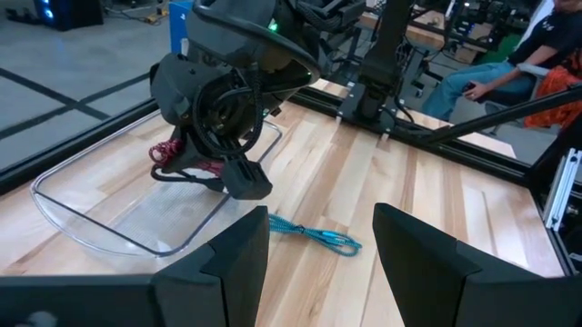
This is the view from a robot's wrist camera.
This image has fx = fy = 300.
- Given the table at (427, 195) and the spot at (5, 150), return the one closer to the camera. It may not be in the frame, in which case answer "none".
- The table at (427, 195).
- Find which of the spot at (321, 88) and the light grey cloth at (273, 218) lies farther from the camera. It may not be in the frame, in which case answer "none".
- none
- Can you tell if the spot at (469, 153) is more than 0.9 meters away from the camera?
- No.
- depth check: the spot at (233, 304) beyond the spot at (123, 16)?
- No.
